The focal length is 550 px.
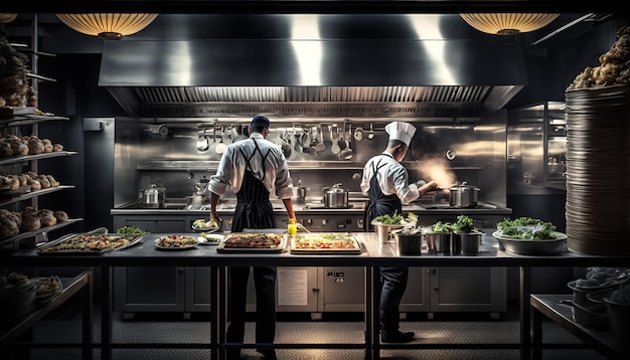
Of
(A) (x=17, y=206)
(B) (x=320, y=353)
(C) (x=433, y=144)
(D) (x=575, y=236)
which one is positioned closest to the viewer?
(D) (x=575, y=236)

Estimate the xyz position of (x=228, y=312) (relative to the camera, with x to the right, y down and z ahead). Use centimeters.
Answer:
(-78, 120, 504)

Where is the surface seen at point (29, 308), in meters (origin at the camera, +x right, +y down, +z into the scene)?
(-1.74, 0.78, 3.39)

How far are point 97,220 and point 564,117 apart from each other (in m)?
5.41

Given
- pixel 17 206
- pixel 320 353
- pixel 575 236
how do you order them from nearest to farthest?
pixel 575 236 → pixel 17 206 → pixel 320 353

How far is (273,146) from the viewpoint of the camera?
4844mm

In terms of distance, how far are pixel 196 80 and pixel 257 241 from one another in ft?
9.72

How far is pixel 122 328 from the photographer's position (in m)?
5.63

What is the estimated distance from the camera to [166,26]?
6.04 metres

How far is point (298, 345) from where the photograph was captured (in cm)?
373

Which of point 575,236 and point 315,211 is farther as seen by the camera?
point 315,211

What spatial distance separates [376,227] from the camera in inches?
152

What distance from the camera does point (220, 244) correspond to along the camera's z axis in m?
3.66

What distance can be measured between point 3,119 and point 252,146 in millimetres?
1955

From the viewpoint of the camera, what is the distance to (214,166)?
6805 millimetres

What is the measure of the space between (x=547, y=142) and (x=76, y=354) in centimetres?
498

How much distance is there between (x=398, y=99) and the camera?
22.1 feet

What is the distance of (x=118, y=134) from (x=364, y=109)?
2892mm

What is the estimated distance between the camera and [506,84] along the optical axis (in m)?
6.07

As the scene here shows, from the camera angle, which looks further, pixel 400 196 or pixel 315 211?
pixel 315 211

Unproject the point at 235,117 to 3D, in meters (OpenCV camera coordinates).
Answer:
(-0.96, -0.76, 6.73)

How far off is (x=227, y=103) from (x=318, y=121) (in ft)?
3.67

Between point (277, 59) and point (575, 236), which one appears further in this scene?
point (277, 59)
